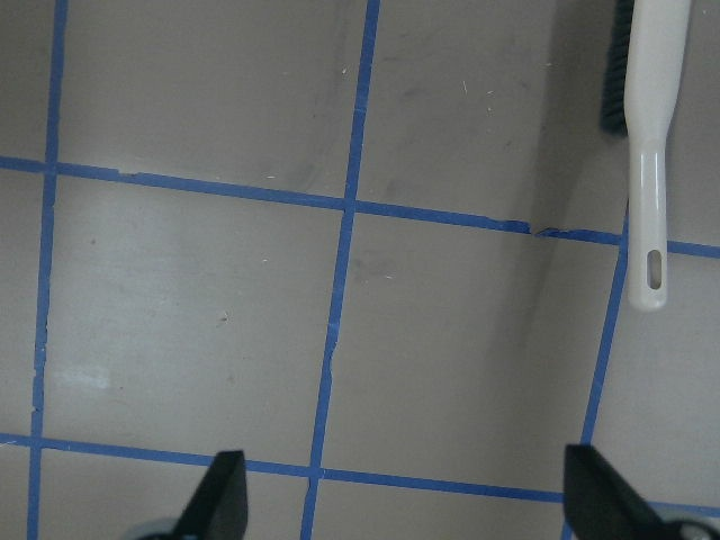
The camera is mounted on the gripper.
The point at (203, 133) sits 423 mm from the camera.
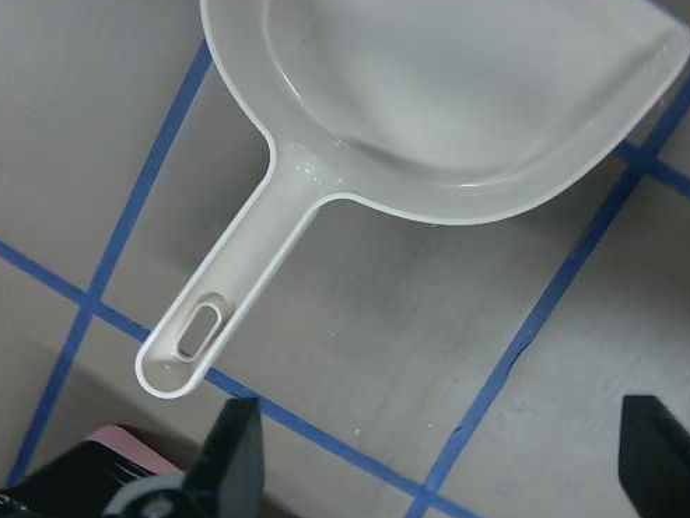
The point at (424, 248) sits 372 mm from the camera.
